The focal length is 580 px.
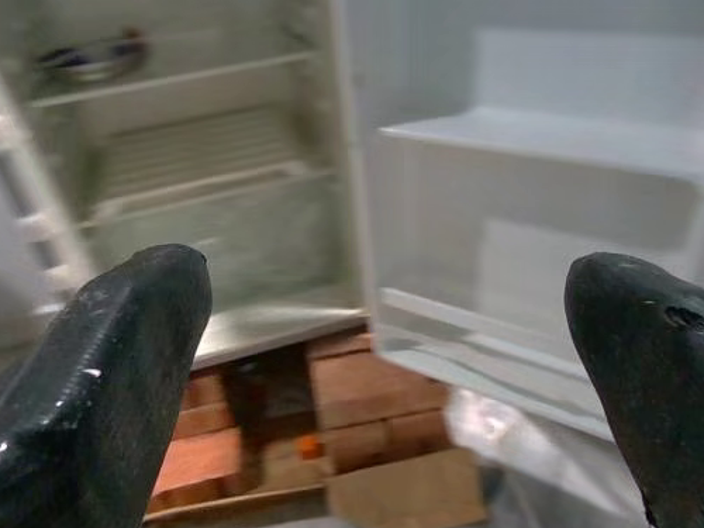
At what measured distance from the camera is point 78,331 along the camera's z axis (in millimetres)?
67

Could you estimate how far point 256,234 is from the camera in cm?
89.9

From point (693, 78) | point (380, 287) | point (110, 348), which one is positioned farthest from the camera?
point (380, 287)

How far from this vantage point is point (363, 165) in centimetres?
62.9

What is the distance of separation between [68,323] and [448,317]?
690 millimetres

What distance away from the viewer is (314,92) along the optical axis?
33.17 inches

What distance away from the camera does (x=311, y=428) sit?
1037 mm

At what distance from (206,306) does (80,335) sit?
3.7 centimetres

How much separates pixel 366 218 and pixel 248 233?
0.286 m

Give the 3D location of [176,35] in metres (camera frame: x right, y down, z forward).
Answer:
(-0.243, -0.315, 0.776)

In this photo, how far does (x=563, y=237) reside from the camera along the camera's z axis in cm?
62.3

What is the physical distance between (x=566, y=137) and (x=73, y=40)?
0.757 meters

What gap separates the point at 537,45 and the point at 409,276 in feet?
1.079

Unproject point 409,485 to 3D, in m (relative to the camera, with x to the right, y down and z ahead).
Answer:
(0.087, 0.343, 0.894)

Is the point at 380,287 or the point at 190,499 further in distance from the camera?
the point at 190,499

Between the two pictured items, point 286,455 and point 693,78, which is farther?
point 286,455

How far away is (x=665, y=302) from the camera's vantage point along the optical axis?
74 mm

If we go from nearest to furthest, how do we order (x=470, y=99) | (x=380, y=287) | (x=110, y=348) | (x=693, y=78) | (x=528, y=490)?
1. (x=110, y=348)
2. (x=693, y=78)
3. (x=470, y=99)
4. (x=380, y=287)
5. (x=528, y=490)

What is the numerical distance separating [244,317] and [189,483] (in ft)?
0.901

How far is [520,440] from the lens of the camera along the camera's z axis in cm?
99.3

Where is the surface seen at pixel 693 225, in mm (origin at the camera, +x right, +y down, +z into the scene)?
(315, -35, 523)

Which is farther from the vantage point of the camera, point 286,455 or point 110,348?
point 286,455

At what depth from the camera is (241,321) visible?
930 millimetres
